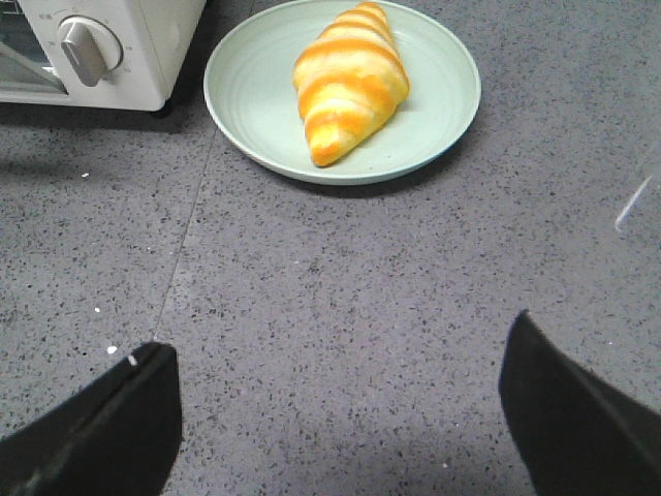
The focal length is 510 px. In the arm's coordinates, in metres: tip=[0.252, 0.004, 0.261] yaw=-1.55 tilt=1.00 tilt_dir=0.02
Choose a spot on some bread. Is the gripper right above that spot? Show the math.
Bread: pixel (349, 80)
Going straight down, the gripper lands: below the picture
Error right in the picture ≈ 0.010 m
Error up in the picture ≈ 0.242 m
Picture right, in the arm's axes = (cos(yaw), sin(yaw)) = (cos(-1.55), sin(-1.55)) = (0.021, -1.000)
Picture up, in the arm's axes = (-sin(yaw), cos(yaw)) = (1.000, 0.021)
Move = error right × picture right + error up × picture up = 0.010 × (0.021, -1.000) + 0.242 × (1.000, 0.021) = (0.242, -0.005) m
Target = tip + move = (0.252, 0.004) + (0.242, -0.005) = (0.494, -0.001) m
Length of the move = √(0.242² + (-0.005)²) = 0.242 m
Lined up (within 0.02 m)? 0.242 ≥ 0.02, so no
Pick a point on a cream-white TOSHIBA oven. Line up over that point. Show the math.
Cream-white TOSHIBA oven: pixel (108, 54)
Going straight down, the gripper lands: below the picture
Error right in the picture ≈ -0.133 m
Error up in the picture ≈ 0.225 m
Picture right, in the arm's axes = (cos(yaw), sin(yaw)) = (cos(-1.55), sin(-1.55)) = (0.021, -1.000)
Picture up, in the arm's axes = (-sin(yaw), cos(yaw)) = (1.000, 0.021)
Move = error right × picture right + error up × picture up = -0.133 × (0.021, -1.000) + 0.225 × (1.000, 0.021) = (0.222, 0.138) m
Target = tip + move = (0.252, 0.004) + (0.222, 0.138) = (0.474, 0.142) m
Length of the move = √(0.222² + 0.138²) = 0.261 m
Lined up already (within 0.02 m)? 0.261 ≥ 0.02, so no
